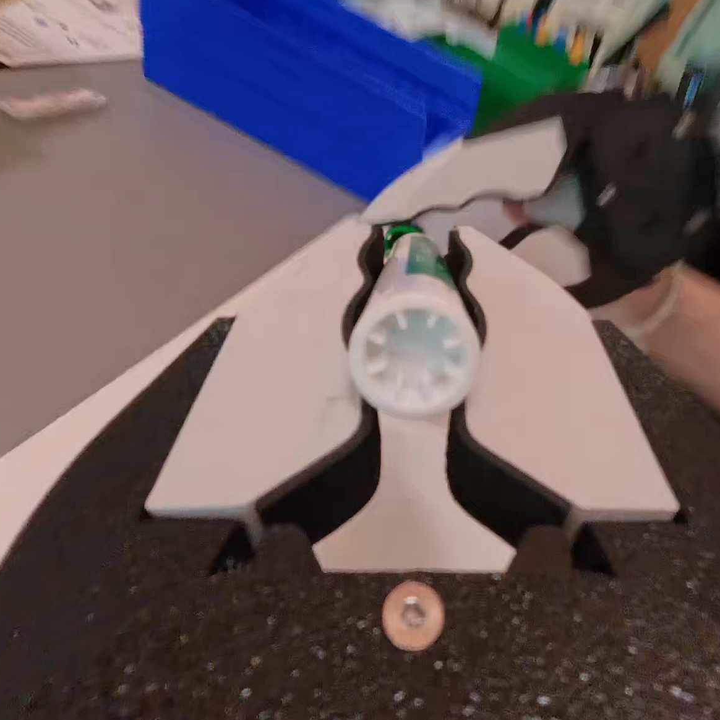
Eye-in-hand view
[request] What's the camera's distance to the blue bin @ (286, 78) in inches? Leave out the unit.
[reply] 15.3
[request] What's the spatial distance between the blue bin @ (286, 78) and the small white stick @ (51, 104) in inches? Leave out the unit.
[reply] 6.8
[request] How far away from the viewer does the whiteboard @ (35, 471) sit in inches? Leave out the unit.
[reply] 8.8
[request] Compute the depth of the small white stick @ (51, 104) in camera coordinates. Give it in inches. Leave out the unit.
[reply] 14.7
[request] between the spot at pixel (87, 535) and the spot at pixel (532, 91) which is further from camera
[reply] spot at pixel (532, 91)
